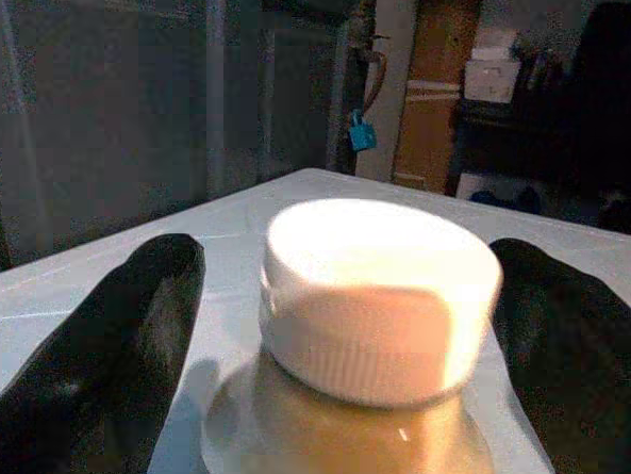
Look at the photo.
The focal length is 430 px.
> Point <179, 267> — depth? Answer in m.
about 0.081m
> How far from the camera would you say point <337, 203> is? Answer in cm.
about 8.3cm
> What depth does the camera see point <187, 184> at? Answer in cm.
about 47.9cm
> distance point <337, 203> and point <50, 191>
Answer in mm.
about 335mm
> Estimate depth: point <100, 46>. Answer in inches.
about 13.8in
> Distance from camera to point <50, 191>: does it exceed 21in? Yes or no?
no
